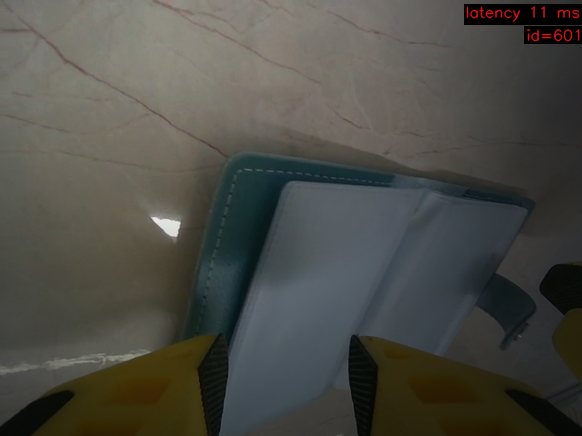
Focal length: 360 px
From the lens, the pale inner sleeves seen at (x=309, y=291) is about 11 cm away.
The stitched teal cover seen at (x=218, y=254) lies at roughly 9 cm from the camera.
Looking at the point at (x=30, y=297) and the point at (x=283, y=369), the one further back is the point at (x=283, y=369).
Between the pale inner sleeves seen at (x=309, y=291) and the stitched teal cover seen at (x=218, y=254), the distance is 3 cm.
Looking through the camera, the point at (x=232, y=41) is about 7 cm away.
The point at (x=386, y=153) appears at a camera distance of 11 cm.
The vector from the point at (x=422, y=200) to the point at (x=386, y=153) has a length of 2 cm.
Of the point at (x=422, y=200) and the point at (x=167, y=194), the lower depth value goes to the point at (x=167, y=194).
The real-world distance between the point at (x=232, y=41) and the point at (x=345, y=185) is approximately 4 cm.
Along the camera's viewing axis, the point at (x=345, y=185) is 10 cm out.
